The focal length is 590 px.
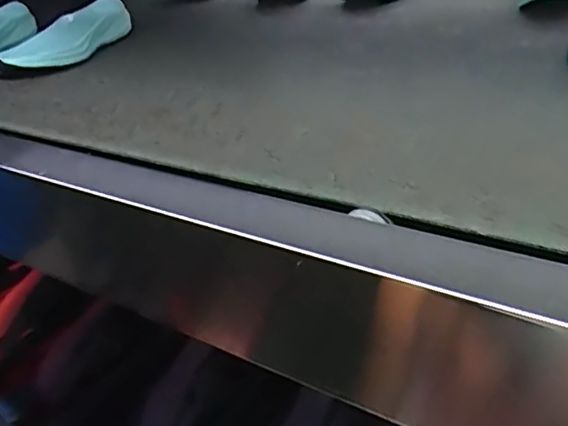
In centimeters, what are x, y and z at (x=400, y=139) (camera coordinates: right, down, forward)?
(7.8, -4.9, 39.3)

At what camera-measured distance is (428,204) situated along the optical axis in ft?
1.07

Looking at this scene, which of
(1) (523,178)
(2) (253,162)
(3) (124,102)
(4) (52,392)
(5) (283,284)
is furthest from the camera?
(4) (52,392)

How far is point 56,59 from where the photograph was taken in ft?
2.22

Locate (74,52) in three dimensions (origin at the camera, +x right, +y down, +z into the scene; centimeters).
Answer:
(-25.1, -19.2, 69.2)

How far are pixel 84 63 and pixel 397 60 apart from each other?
37.2 centimetres

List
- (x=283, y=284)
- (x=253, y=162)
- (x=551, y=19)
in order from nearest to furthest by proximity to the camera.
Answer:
1. (x=253, y=162)
2. (x=283, y=284)
3. (x=551, y=19)

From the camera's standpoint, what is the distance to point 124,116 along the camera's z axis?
19.74 inches

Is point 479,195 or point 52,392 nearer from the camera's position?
point 479,195

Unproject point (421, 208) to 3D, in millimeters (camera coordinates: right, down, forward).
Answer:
(75, -3, 323)

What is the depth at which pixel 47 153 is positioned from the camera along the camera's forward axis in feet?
1.52

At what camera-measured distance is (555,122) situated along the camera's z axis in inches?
15.62

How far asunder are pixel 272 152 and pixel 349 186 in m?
0.08

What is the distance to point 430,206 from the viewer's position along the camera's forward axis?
1.063 ft

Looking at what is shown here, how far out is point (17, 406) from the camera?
88.9 centimetres

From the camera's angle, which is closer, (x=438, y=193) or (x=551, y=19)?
(x=438, y=193)

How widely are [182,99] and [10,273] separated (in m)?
0.87

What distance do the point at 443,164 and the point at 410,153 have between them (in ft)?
0.09

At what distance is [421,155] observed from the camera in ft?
1.21

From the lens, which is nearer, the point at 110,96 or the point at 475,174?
the point at 475,174

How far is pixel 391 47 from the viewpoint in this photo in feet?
1.98

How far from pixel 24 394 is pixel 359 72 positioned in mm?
706

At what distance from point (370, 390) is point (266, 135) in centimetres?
25.1
